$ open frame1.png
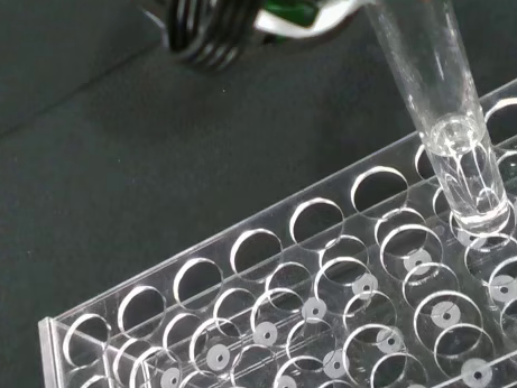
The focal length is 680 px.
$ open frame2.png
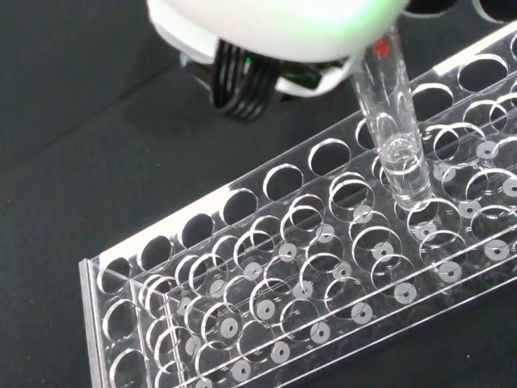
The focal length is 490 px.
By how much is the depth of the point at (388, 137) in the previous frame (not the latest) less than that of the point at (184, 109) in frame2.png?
2.1 in.
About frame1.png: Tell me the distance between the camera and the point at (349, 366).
10.3 in.
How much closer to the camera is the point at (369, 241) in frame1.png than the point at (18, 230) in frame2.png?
4.9 in.
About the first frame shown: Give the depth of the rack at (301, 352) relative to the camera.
10.7 in.
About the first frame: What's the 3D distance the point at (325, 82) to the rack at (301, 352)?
5.5 in.
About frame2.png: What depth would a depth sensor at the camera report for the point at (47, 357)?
12.9 in.
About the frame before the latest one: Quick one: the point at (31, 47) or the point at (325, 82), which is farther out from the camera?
The point at (31, 47).
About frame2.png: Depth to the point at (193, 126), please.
14.1 in.
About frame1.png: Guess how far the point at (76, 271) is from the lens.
14.0 in.
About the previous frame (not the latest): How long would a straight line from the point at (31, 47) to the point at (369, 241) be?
11.6 in.
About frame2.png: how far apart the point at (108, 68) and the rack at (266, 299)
10.8 in.
